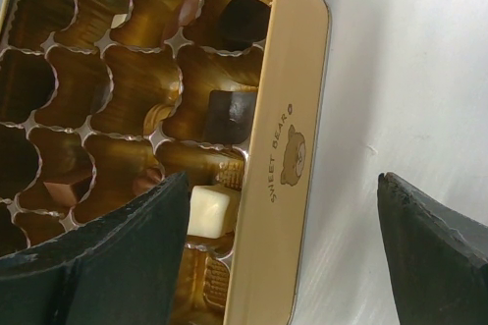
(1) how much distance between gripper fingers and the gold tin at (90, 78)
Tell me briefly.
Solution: I estimate 144 mm.
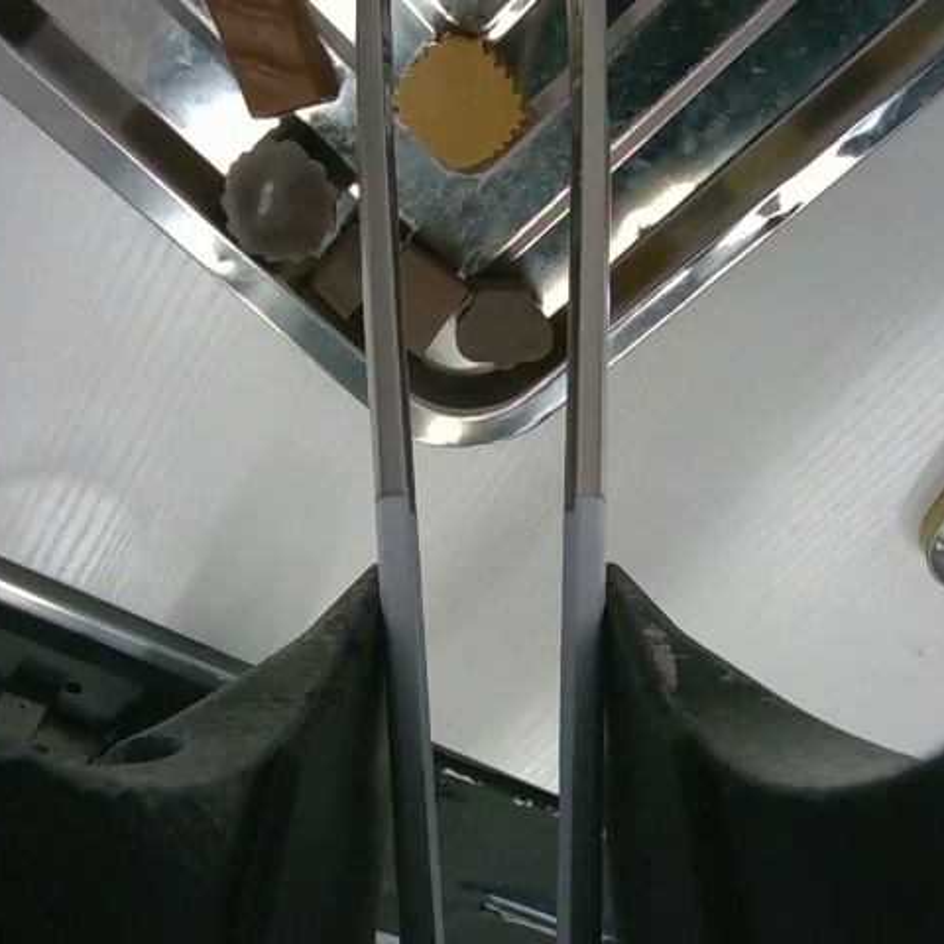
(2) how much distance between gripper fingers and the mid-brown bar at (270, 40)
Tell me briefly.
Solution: I estimate 137 mm.
